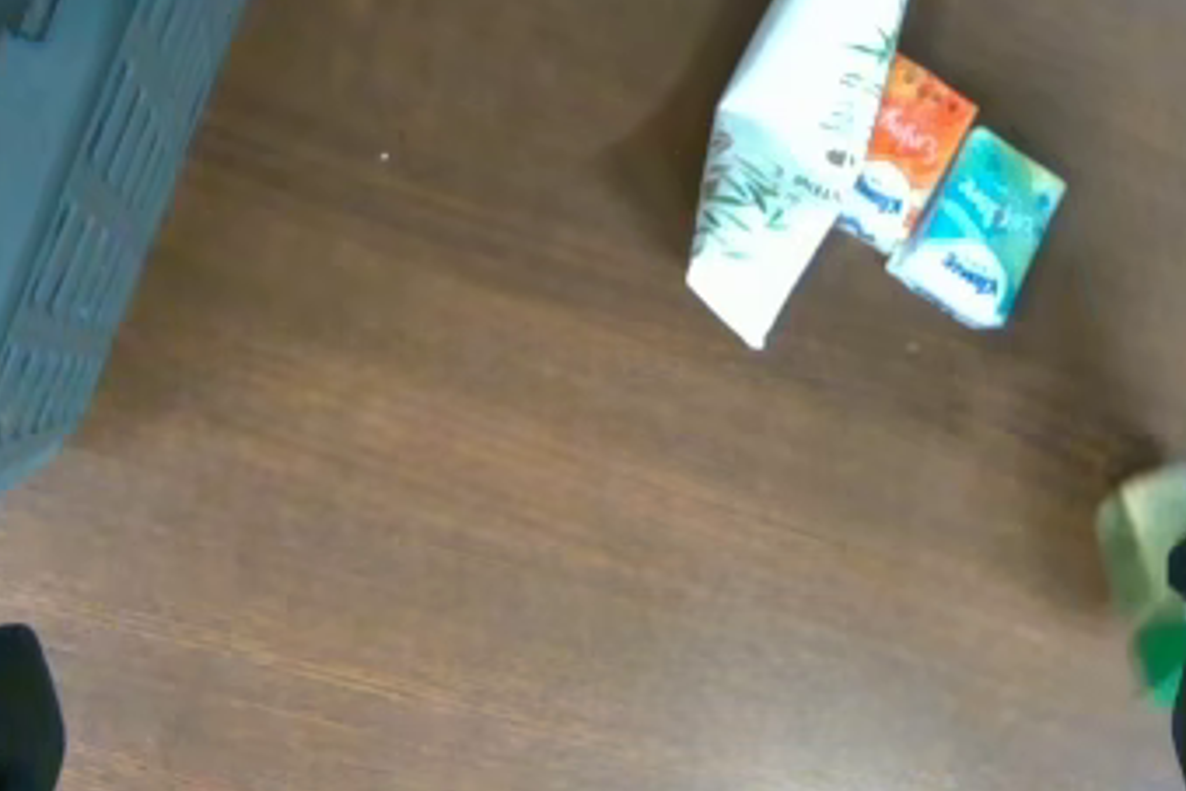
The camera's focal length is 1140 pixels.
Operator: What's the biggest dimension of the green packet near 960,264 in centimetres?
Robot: 7.7 cm.
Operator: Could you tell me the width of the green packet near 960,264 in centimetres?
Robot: 5.0 cm.
